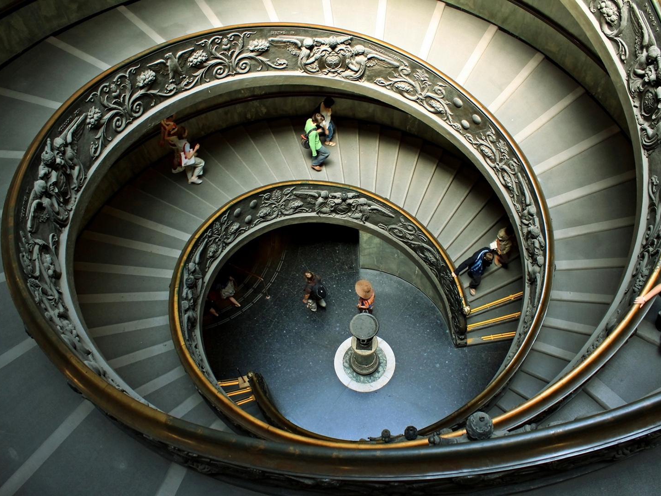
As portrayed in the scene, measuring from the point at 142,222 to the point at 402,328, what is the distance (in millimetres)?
6575

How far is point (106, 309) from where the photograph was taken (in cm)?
843

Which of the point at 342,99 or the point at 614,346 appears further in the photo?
the point at 342,99

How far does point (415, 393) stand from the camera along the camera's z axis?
34.4 ft

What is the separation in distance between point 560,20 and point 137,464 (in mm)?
9301

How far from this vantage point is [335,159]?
11.4m

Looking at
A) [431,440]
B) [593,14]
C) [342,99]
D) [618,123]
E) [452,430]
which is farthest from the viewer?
[342,99]

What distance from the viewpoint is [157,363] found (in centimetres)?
781

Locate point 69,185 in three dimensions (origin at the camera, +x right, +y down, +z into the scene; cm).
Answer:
(-374, -90, 680)

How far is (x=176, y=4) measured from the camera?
8.64 meters

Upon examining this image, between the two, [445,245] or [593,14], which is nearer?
[593,14]

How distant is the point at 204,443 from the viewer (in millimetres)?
3405

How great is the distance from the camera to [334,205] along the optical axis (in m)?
11.4

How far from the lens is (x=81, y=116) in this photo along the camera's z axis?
6931 millimetres

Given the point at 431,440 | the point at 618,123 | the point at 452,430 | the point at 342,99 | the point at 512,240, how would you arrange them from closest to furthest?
the point at 431,440 → the point at 452,430 → the point at 618,123 → the point at 512,240 → the point at 342,99

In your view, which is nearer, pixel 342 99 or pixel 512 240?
pixel 512 240

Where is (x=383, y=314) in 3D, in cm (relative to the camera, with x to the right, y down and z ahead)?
(140, 174, 1209)

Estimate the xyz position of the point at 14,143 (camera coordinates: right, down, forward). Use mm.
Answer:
(-4353, -1444, 6542)

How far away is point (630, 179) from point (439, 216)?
407 centimetres

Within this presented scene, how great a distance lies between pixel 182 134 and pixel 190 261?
2.78 metres

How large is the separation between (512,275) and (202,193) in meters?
6.99

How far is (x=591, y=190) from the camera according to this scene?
764 centimetres

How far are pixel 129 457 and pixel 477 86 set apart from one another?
8.12m
